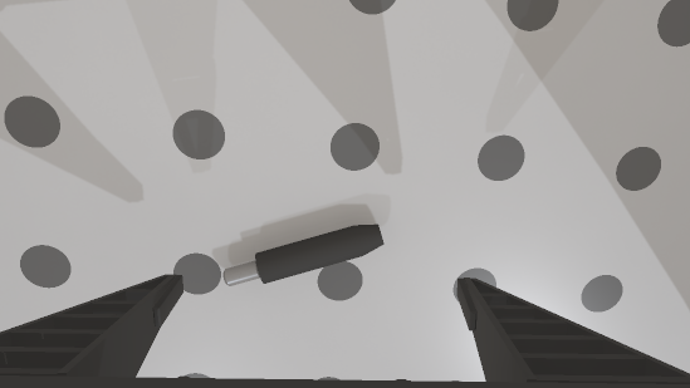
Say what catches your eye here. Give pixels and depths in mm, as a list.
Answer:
- plug [307, 255]: 170 mm

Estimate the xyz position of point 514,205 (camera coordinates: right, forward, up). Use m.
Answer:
(0.052, 0.179, -0.004)

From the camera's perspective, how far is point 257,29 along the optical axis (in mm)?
155

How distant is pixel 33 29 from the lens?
0.15m

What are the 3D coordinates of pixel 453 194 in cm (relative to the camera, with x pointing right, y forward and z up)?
(3.3, 17.7, 0.0)

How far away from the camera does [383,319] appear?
19.1 cm

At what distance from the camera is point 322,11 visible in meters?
0.15

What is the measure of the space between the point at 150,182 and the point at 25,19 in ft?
0.17

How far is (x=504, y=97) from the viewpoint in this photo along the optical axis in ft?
0.55

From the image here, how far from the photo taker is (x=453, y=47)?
16.1cm

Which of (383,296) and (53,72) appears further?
(383,296)

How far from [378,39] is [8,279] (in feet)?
0.43

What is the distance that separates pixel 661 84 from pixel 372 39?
8.6cm

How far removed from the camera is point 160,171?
16.7 centimetres

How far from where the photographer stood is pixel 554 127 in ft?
0.56

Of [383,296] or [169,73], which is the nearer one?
[169,73]

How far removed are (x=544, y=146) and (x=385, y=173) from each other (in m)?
0.05
